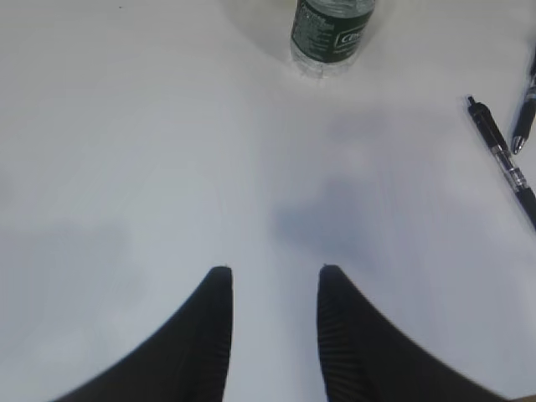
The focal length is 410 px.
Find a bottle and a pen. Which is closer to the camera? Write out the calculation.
Bottle: at (328, 27), depth ≈ 30.6 cm
Pen: at (481, 115), depth ≈ 36.7 cm
Compare the depths: 30.6 < 36.7
Answer: bottle
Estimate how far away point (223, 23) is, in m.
0.390
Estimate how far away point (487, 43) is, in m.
0.401
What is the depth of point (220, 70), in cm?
37.3
